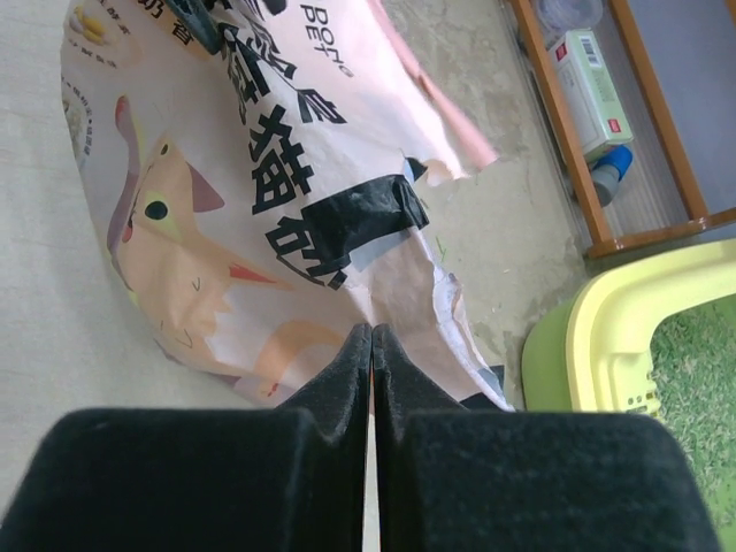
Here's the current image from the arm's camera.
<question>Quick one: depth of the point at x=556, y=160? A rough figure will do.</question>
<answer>approx. 438mm</answer>
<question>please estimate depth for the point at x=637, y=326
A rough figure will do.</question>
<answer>approx. 276mm</answer>
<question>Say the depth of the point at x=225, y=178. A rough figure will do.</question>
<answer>approx. 150mm</answer>
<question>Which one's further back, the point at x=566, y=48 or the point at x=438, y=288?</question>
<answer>the point at x=566, y=48</answer>
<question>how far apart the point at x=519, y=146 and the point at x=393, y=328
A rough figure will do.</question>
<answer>approx. 339mm</answer>
